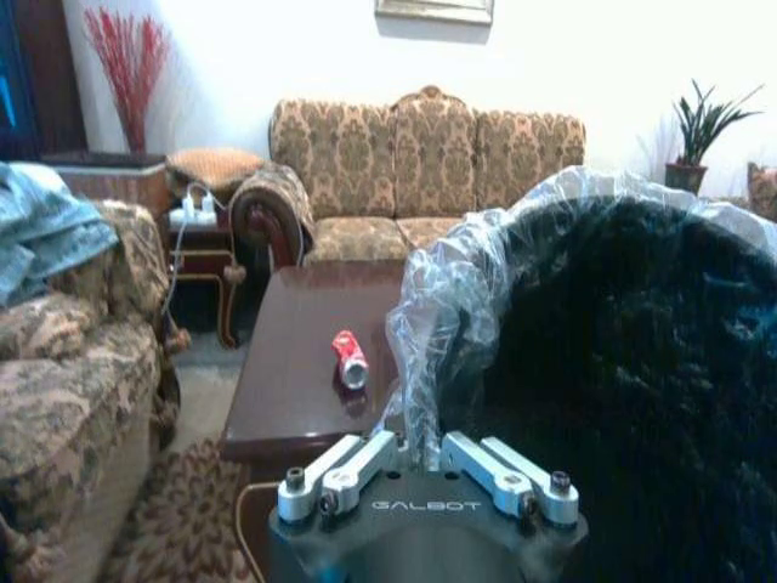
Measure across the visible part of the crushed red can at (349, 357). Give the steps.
Actual size ~ 13.7 cm
Edges: (341, 332), (359, 388)
Size in pixels = sqrt((359 - 341)**2 + (388 - 332)**2) = 59 px
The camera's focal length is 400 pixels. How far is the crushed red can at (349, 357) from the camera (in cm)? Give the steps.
Distance = focal length * actual size / size in pixels = 400 * 13.7 / 59 = 92.9 cm
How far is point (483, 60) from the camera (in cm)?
273.6
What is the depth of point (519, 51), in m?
2.758
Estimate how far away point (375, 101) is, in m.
2.686
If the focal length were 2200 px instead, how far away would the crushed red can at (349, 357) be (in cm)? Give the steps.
Distance = focal length * actual size / size in pixels = 2200 * 13.7 / 59 = 510.8 cm
